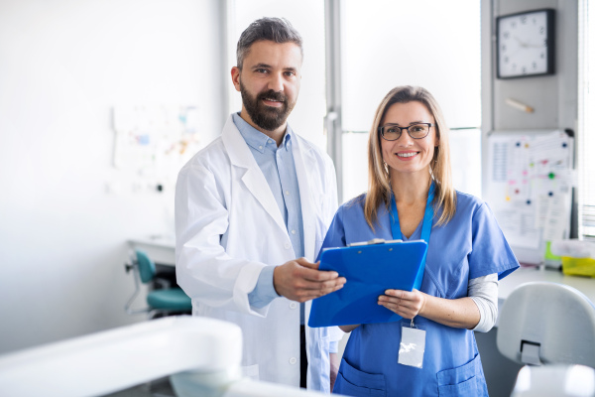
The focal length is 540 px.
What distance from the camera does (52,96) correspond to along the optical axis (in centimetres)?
373

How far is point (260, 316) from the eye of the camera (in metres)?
1.52

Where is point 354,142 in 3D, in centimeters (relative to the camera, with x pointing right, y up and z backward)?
(39, 39, -374)

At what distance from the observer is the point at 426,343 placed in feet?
4.59

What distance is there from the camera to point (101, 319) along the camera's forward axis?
408 cm

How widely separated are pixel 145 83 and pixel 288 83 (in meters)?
2.79

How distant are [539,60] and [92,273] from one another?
129 inches

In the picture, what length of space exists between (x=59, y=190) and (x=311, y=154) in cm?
255

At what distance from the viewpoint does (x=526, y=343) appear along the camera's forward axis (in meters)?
1.80

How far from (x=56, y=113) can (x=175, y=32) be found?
120cm

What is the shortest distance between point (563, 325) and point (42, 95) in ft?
11.3

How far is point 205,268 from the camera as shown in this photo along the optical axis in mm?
1472

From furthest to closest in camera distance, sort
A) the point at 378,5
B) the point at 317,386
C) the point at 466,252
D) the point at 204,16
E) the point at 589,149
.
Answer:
1. the point at 204,16
2. the point at 378,5
3. the point at 589,149
4. the point at 317,386
5. the point at 466,252

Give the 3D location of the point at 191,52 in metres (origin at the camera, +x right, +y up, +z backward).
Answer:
(-0.88, 1.22, -4.49)

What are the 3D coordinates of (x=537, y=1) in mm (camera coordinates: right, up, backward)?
(1169, 957, -2623)

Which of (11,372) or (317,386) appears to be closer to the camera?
(11,372)

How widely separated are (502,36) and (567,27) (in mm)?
316

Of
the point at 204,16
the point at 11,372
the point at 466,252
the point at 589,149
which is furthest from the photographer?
the point at 204,16

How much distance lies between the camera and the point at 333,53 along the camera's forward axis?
3.78 meters

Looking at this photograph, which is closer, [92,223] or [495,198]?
[495,198]

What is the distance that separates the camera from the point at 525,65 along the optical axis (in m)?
2.68

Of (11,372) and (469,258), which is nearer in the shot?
(11,372)

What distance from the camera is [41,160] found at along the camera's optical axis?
370 centimetres
